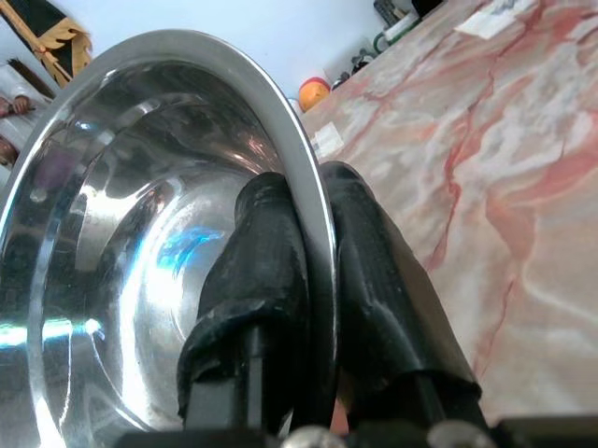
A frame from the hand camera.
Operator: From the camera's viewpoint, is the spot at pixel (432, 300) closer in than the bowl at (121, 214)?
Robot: Yes
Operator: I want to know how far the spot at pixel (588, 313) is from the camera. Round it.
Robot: Approximately 16 cm
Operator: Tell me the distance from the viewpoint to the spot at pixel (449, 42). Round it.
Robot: Approximately 50 cm
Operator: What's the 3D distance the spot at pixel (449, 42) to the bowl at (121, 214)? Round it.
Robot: Approximately 51 cm
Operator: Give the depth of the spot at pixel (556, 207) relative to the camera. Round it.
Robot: Approximately 21 cm
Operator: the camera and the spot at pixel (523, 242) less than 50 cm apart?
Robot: Yes
